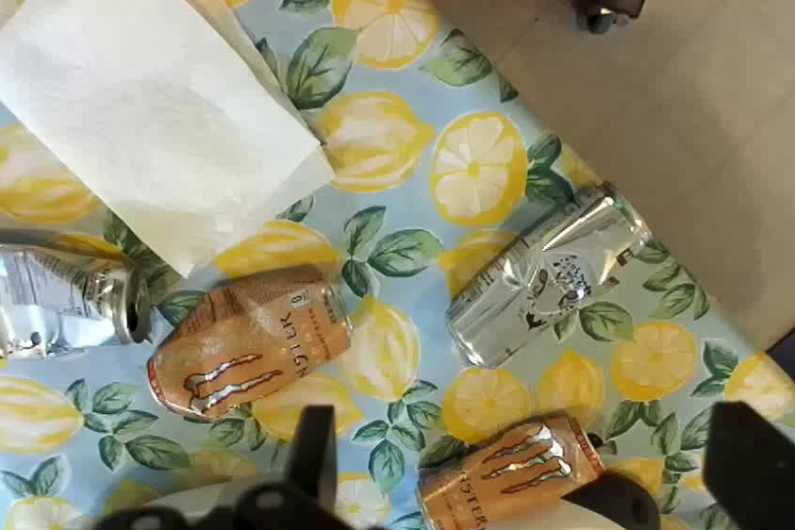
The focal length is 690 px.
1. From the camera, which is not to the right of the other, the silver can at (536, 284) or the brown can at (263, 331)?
the brown can
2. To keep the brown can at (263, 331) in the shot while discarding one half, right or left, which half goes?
right
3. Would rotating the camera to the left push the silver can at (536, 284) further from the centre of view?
yes
